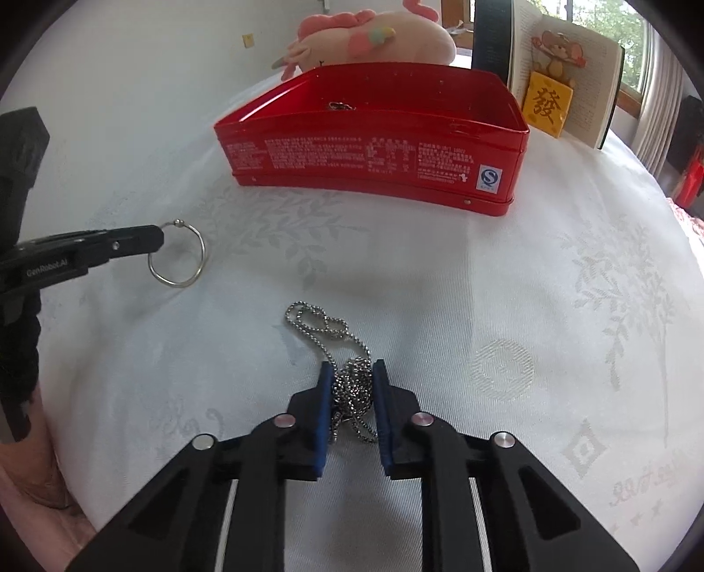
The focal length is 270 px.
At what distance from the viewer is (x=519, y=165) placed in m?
0.131

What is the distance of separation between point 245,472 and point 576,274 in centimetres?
19.8

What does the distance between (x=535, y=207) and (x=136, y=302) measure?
32.7cm

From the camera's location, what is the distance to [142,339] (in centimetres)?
14.8

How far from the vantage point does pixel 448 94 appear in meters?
0.259

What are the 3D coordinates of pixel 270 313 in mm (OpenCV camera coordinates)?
(-45, 8, 146)

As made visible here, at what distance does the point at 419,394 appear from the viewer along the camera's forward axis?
11.3 centimetres

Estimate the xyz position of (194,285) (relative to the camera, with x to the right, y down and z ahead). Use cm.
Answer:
(-11.0, -1.0, 16.7)

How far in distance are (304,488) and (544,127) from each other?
0.467m

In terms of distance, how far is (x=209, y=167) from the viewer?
10.56 inches

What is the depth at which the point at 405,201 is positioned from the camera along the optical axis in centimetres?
18.2

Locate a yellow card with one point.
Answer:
(547, 104)

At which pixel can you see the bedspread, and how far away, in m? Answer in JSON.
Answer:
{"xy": [317, 321], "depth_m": 0.140}

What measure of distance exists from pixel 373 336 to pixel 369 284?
0.031m

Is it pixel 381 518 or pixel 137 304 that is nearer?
pixel 381 518

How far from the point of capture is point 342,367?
12.4cm

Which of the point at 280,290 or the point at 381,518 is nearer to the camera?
the point at 381,518

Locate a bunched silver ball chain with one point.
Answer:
(348, 379)

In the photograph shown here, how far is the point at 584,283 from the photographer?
12.7 cm

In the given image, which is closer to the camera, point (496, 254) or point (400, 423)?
point (400, 423)
